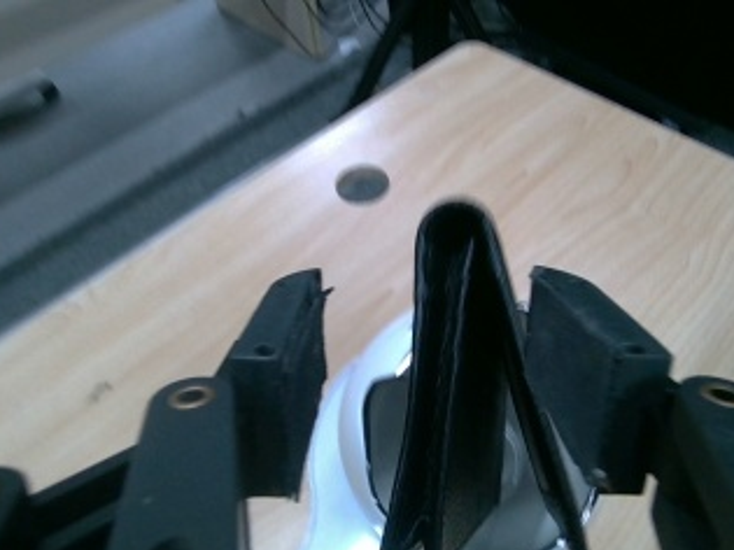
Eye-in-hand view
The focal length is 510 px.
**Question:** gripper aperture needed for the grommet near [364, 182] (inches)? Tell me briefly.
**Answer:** Close to 1.8in.

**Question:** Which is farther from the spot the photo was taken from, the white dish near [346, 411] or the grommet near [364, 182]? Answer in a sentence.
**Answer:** The grommet is the farther one.

